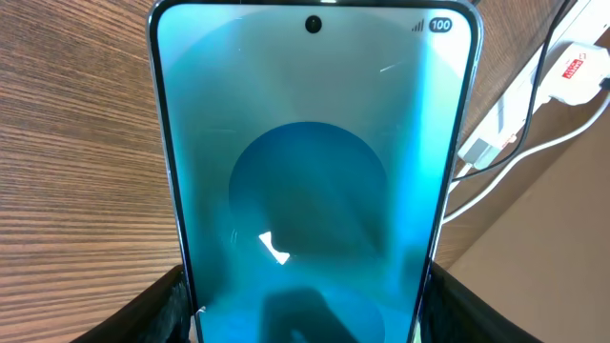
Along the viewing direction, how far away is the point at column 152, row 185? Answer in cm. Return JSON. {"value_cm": 18}
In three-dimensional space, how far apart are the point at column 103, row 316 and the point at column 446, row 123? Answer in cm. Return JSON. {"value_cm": 27}
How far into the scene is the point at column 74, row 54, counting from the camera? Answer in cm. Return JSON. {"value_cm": 12}
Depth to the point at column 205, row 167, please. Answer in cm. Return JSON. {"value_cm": 7}
